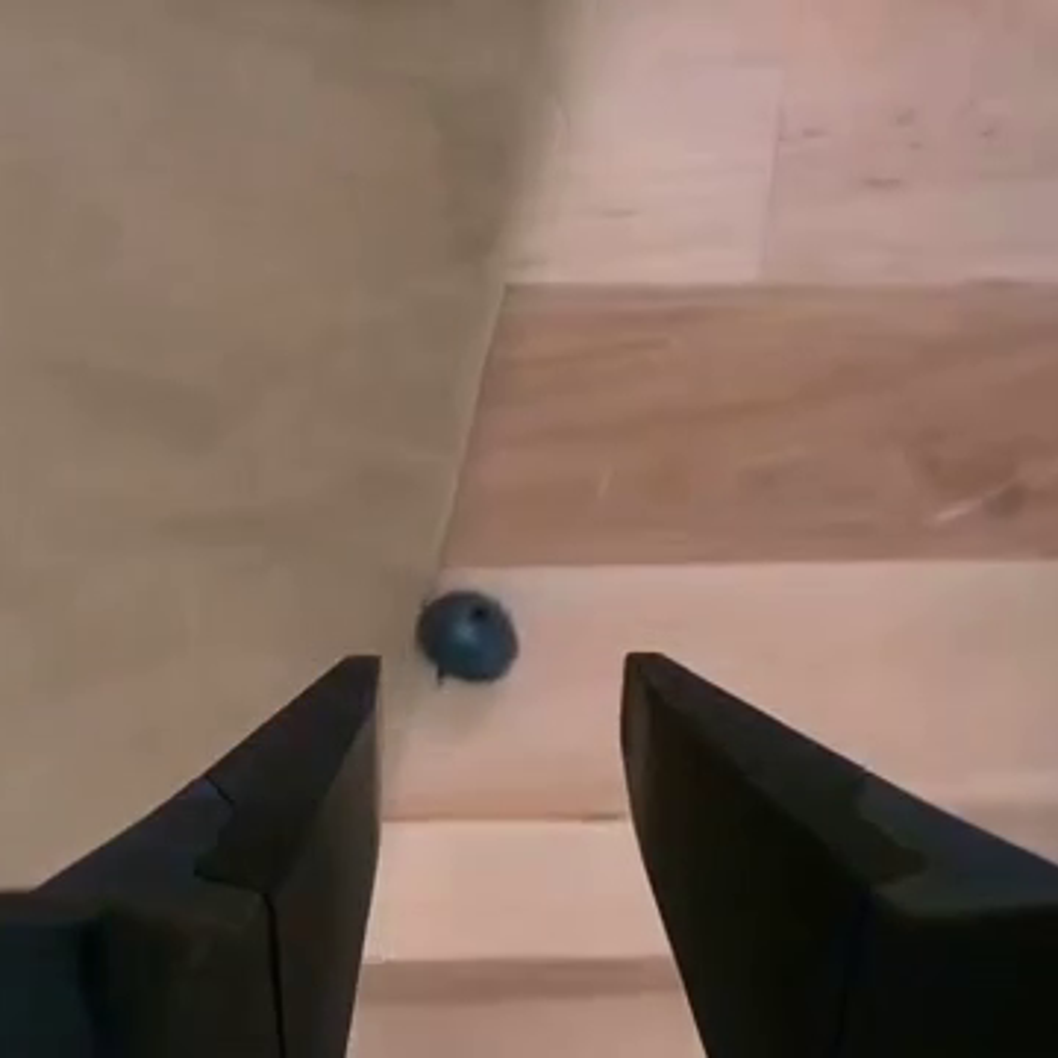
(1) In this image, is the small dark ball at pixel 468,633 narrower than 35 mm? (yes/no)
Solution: yes
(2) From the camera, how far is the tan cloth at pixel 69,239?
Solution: Estimated at 12.7 cm.
